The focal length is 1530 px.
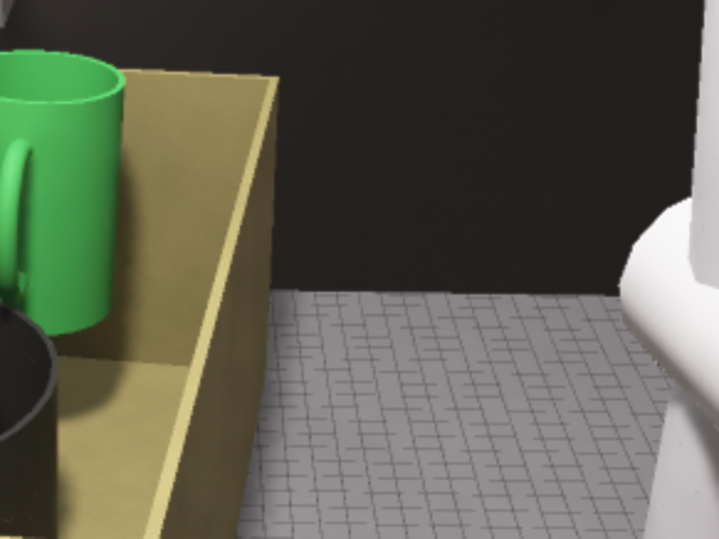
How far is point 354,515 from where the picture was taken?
0.726 m

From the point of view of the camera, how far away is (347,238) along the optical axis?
261.8cm

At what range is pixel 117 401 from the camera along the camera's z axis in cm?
79.6

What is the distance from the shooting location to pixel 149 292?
2.677 ft
